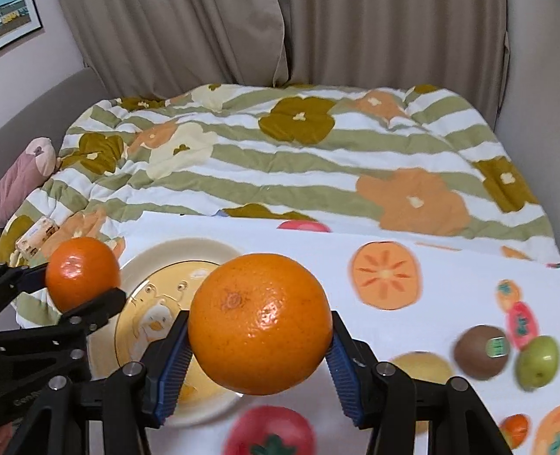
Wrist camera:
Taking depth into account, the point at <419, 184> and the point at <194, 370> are 62.0 cm apart.
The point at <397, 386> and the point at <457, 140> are 94.7 cm apart.
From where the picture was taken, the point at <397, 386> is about 6.2 cm away.
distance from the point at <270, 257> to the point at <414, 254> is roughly 23.3 cm
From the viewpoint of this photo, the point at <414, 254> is 27.7 cm away.
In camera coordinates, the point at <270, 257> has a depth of 10.7 cm.
